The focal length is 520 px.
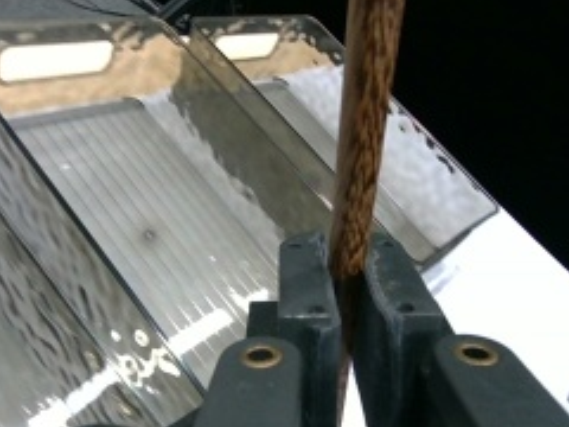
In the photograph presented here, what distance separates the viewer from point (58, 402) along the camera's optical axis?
25.7 centimetres

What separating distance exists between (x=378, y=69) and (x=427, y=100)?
962 mm

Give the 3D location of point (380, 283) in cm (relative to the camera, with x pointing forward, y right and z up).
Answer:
(8.6, 1.6, -1.2)

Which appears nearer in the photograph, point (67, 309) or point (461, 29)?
point (67, 309)

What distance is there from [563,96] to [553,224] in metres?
0.21

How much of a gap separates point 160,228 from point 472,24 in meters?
0.75

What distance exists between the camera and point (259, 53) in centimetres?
50.6

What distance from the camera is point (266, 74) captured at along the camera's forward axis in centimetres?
54.1

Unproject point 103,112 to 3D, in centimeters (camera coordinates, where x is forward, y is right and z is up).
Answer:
(41.1, -14.3, 7.9)

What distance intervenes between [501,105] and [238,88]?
653 millimetres

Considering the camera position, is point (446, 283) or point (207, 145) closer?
point (207, 145)

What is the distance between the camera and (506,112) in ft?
2.90

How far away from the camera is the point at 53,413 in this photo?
0.25m

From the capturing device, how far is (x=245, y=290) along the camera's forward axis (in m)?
0.36

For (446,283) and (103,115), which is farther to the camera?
(446,283)

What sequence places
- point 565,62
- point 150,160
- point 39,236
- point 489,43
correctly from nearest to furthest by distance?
point 39,236, point 150,160, point 565,62, point 489,43

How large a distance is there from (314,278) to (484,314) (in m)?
0.42

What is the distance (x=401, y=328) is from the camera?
74 millimetres

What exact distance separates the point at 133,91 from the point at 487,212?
12.47 inches

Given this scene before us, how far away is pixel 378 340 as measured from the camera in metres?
0.08

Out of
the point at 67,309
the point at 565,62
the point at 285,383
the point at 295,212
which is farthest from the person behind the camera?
the point at 565,62

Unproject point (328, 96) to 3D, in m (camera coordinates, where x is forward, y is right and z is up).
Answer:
(0.530, 0.045, 0.119)

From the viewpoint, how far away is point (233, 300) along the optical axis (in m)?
0.35
